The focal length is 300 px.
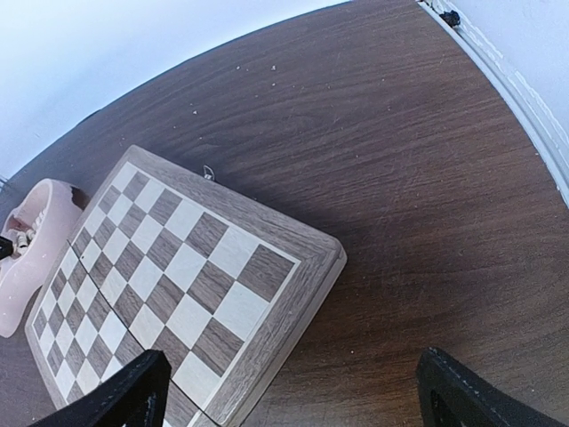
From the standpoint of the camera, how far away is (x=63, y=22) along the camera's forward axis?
1.149ft

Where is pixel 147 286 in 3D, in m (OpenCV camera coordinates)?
(-0.115, 0.061, 0.223)

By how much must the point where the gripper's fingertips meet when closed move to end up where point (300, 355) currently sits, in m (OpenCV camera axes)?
(0.006, 0.041, 0.093)

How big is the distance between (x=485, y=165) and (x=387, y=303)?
0.133m

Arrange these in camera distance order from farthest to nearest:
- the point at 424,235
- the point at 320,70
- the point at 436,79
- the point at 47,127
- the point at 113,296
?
the point at 47,127
the point at 320,70
the point at 436,79
the point at 113,296
the point at 424,235

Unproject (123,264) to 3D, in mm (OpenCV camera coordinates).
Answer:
(-151, 49, 243)

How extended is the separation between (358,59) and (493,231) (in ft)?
0.758

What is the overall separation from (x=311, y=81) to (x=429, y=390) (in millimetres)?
302

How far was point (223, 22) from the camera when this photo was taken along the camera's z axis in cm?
41.9

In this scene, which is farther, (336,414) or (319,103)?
(319,103)

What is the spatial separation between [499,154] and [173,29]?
492mm

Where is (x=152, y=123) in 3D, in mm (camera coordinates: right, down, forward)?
(-191, -123, 383)

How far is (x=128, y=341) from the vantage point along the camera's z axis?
0.204 metres

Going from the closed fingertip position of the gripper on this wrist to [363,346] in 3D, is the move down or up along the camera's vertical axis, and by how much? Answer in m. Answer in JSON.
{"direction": "down", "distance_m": 0.031}

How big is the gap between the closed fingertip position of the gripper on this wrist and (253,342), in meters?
0.091

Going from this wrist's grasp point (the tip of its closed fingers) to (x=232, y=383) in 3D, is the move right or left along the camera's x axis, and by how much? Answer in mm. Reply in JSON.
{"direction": "left", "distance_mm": 37}

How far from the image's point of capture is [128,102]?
45.3 cm

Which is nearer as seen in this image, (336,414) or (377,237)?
(336,414)

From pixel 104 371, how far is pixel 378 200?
265 mm

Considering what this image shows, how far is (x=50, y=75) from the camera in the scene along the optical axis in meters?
0.428

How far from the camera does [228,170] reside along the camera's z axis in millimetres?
285

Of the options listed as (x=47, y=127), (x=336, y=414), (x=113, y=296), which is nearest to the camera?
(x=336, y=414)

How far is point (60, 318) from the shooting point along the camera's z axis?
0.797 feet

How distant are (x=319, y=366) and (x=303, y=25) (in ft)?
1.364

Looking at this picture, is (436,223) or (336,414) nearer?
(336,414)

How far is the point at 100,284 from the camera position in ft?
0.795

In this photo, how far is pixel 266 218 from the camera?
0.705 ft
